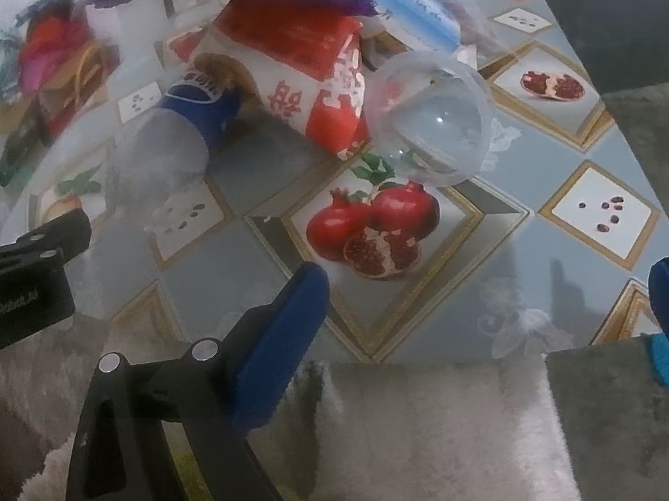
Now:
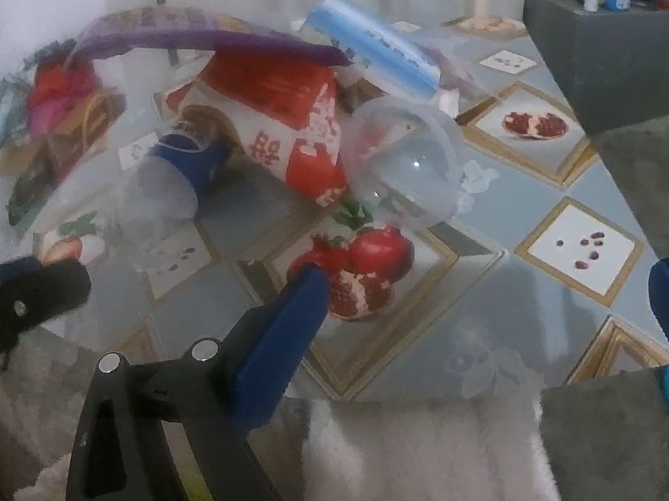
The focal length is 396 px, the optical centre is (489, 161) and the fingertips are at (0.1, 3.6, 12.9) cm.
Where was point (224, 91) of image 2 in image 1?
[242, 39]
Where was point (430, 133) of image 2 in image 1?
[458, 88]
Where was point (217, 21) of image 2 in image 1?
out of view
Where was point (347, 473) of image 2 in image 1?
[372, 438]
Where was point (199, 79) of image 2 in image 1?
[213, 26]
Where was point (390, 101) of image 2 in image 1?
[418, 56]
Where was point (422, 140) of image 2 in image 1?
[445, 96]
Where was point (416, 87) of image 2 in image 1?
[438, 42]
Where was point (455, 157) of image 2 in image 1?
[488, 114]
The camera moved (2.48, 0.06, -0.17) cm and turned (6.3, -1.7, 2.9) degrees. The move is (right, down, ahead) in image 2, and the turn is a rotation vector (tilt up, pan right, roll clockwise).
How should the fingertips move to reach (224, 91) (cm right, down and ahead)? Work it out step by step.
Match in image 1: (242, 39)
Lens distortion: too large to triangulate
Depth by eye ≈ 22.7 cm
Right of the camera ≈ -18.4 cm
Down from the camera ≈ -4.9 cm
Offset = (right, down, depth) - fingertips = (-18.4, -4.9, 22.7) - (0.1, 3.6, 12.9) = (-18.5, -8.5, 9.8) cm
Would the fingertips close on that exact spot? no
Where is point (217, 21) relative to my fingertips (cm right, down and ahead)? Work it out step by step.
Match in image 1: out of view, so can't triangulate
Depth by eye ≈ 20.5 cm
Right of the camera ≈ -18.0 cm
Down from the camera ≈ -9.3 cm
Offset = (right, down, depth) - fingertips = (-18.0, -9.3, 20.5) - (0.1, 3.6, 12.9) = (-18.1, -12.9, 7.6) cm
Would the fingertips close on that exact spot? no
